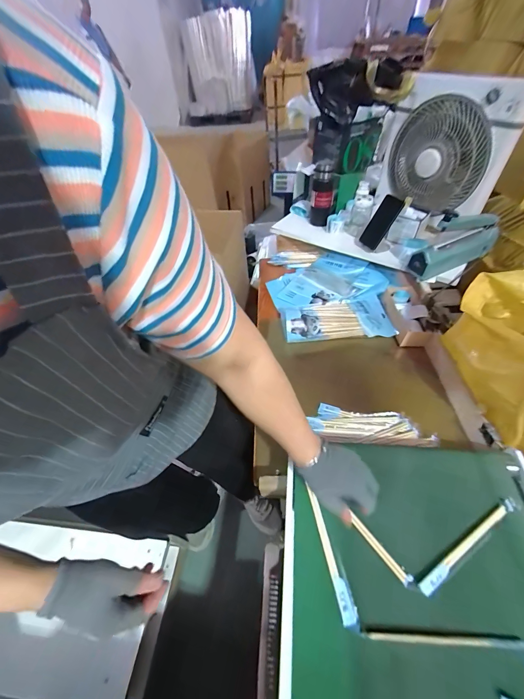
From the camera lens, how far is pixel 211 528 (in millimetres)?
983

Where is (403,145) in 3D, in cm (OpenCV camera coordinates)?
(48.4, -69.7, 98.0)

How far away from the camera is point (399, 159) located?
3.371ft

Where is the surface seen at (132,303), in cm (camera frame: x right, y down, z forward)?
(-7.7, -2.8, 17.2)

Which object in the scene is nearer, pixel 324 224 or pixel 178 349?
pixel 178 349

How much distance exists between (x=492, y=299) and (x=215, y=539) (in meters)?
1.16

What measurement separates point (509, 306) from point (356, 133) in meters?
0.73

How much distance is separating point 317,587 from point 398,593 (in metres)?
0.15

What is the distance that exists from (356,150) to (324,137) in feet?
0.40

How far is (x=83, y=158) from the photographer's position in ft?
0.39

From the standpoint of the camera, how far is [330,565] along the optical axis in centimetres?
43.2

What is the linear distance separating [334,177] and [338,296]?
46.5 centimetres

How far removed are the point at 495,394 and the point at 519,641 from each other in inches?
14.78

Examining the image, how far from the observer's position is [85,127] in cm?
11.6

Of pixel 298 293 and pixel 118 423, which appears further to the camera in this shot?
pixel 298 293

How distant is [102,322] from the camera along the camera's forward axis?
150mm

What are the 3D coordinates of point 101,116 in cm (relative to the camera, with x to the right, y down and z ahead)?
(-6.7, -9.7, 11.9)

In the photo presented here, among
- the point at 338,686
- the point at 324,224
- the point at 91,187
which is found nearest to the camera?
the point at 91,187

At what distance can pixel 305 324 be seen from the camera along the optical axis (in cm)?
87.2

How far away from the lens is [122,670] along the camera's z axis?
0.65 metres

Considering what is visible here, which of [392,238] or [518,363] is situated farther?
[392,238]

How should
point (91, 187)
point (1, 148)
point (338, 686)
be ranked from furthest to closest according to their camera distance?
point (338, 686)
point (91, 187)
point (1, 148)

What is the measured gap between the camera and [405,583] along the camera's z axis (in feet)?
1.35
